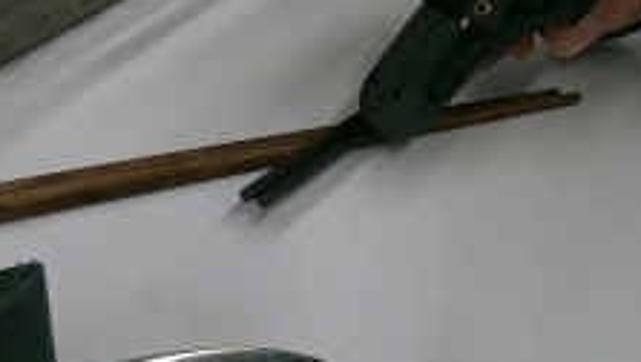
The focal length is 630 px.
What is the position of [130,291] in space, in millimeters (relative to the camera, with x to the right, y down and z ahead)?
(-52, 30, 166)

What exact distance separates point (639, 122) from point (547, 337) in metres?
0.134

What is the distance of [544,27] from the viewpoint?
0.734ft

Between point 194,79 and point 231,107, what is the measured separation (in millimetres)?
21

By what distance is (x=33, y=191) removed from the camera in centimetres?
18.0

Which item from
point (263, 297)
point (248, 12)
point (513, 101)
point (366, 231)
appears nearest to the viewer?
point (263, 297)

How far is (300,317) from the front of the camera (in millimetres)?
169

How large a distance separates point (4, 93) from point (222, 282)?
111 millimetres

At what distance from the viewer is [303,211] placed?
20.0cm

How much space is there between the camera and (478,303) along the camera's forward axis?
0.602ft

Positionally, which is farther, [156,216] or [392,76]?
[392,76]

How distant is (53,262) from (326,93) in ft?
0.407

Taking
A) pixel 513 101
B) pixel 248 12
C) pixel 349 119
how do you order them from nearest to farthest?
pixel 349 119, pixel 513 101, pixel 248 12

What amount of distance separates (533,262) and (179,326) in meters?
0.112

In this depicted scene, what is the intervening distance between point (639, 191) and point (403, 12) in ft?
0.444

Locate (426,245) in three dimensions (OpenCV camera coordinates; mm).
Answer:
(33, 21, 197)

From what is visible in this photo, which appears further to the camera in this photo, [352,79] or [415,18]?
[352,79]

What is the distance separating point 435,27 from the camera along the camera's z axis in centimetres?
20.7

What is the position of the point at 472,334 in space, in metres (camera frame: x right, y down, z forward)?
(0.043, 0.044, 0.175)

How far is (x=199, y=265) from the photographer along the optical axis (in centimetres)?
17.7

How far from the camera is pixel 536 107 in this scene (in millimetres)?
260

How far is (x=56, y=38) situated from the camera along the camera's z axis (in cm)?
24.6

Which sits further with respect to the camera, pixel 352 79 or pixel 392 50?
pixel 352 79
